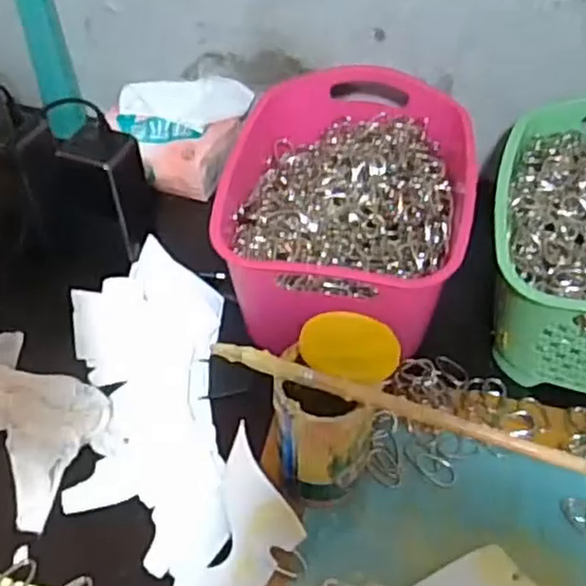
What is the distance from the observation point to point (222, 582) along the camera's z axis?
1.549 feet

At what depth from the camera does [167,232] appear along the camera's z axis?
676 mm

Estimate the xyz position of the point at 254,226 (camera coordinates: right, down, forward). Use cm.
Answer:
(-3.1, -5.4, 58.9)

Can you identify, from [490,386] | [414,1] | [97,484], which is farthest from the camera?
[414,1]

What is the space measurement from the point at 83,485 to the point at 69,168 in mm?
276

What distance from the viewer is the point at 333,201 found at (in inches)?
23.92

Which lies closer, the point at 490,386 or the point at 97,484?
the point at 97,484

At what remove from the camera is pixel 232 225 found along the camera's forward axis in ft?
1.913

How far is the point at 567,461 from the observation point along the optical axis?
0.407 m

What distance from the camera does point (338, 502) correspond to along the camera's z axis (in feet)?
1.690

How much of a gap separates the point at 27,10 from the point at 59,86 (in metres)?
0.080

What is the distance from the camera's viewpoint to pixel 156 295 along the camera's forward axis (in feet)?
1.981

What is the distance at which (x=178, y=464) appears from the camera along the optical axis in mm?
532

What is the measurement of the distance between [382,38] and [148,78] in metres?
0.262

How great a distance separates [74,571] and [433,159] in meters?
0.445

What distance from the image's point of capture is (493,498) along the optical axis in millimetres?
524

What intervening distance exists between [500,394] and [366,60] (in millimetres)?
352

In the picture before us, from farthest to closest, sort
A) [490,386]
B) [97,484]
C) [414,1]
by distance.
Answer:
[414,1] > [490,386] > [97,484]

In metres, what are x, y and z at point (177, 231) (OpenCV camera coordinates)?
(-0.109, -0.058, 0.686)

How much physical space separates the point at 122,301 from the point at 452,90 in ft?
1.250

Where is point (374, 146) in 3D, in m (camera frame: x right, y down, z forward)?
(0.075, -0.132, 0.644)

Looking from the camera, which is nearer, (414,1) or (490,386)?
(490,386)
